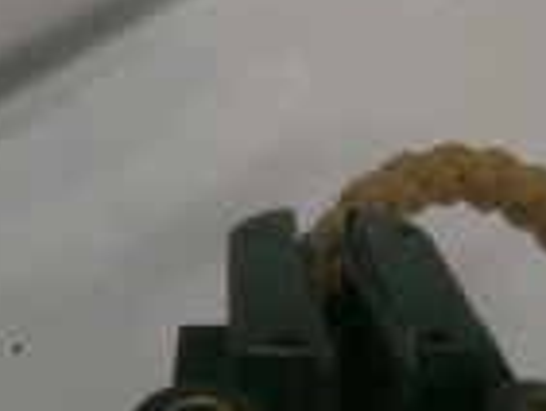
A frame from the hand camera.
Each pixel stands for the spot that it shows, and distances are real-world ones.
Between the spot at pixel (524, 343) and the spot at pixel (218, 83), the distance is seventy-nine millimetres.
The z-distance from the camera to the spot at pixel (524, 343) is one hundred fifty-five millimetres.
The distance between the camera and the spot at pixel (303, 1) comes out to one hundred eighty-nine millimetres.
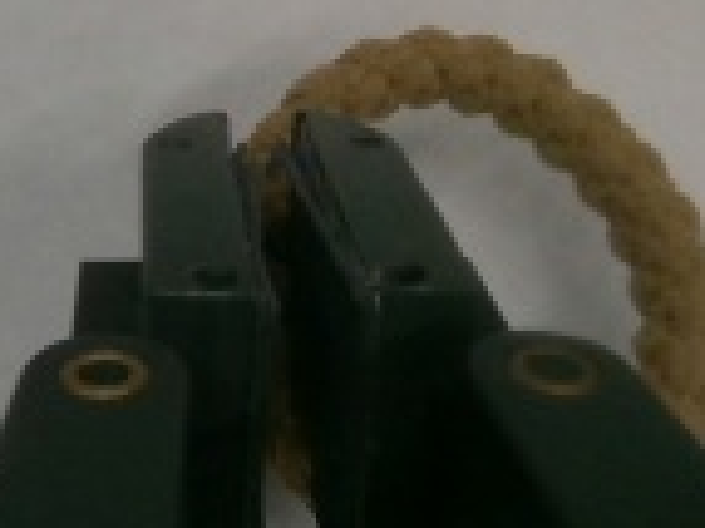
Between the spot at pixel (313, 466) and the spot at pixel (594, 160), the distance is thirty-nine millimetres.
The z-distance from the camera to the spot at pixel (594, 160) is one hundred four millimetres.
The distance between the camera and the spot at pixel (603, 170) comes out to one hundred four millimetres.
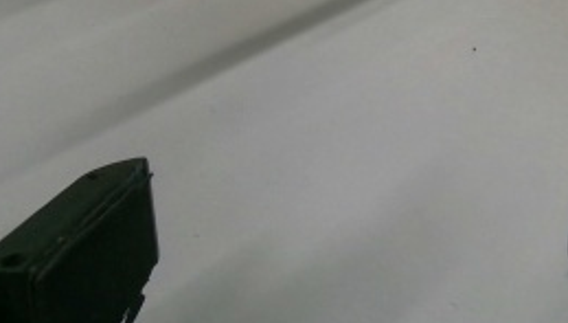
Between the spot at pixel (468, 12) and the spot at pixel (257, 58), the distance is ninety-one millimetres.
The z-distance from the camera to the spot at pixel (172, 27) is one hundred eighty-two millimetres.
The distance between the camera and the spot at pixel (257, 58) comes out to one hundred seventy-four millimetres.
